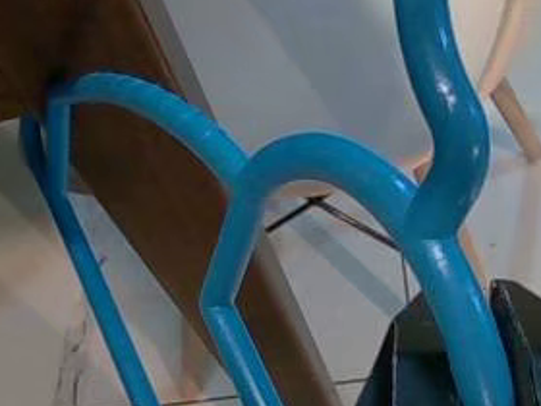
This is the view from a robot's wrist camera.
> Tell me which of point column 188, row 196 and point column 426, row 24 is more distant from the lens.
Point column 188, row 196
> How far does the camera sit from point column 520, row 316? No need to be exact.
3 inches
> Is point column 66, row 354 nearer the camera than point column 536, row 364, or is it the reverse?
Point column 536, row 364
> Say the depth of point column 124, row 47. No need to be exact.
9 inches
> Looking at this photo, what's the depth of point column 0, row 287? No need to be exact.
43 inches
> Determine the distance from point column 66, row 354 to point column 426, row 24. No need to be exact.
38 inches
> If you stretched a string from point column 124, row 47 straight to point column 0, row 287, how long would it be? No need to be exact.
36 inches
